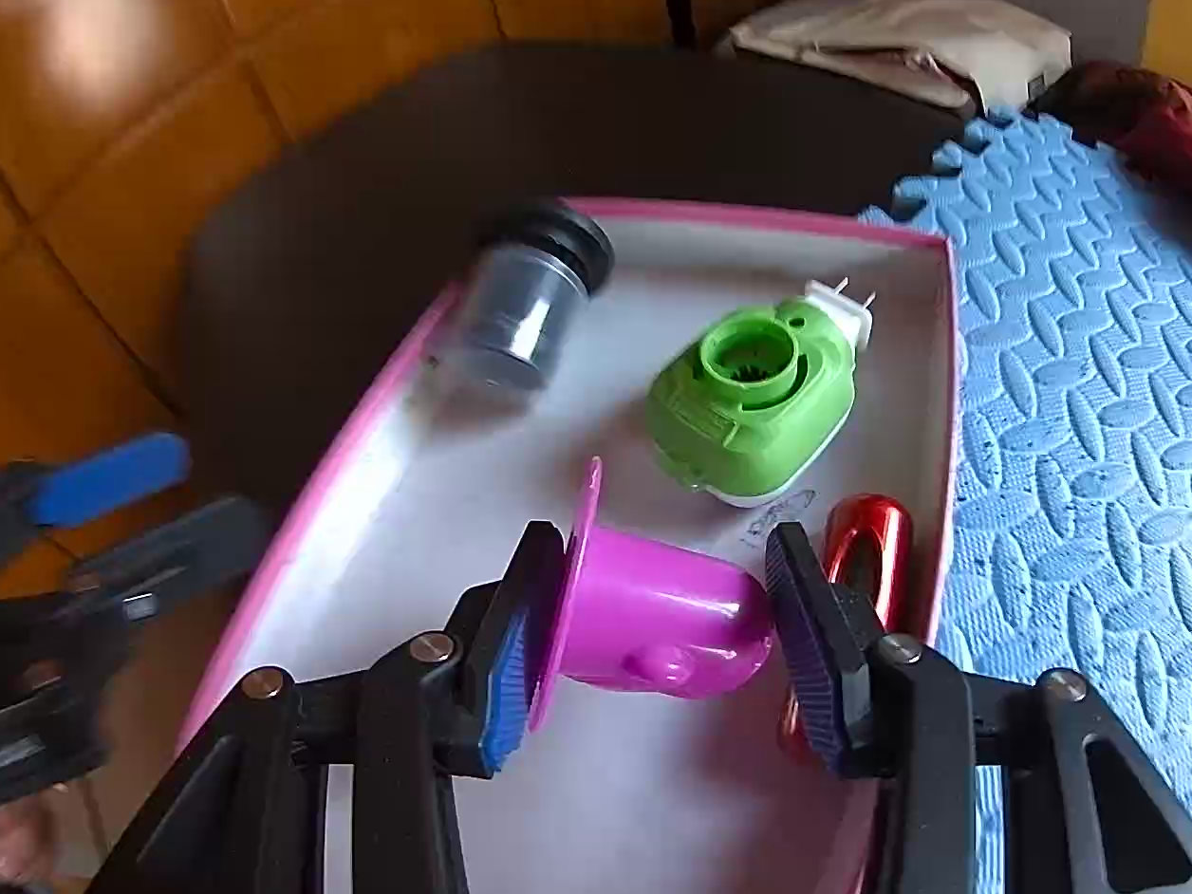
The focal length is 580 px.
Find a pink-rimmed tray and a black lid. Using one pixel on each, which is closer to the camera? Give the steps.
Pink-rimmed tray: pixel (652, 821), depth ≈ 12.0 cm
Black lid: pixel (557, 230), depth ≈ 20.7 cm
Depths: 12.0 < 20.7
Closer: pink-rimmed tray
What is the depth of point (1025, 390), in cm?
18.6
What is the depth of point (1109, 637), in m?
0.12
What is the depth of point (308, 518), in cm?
16.9
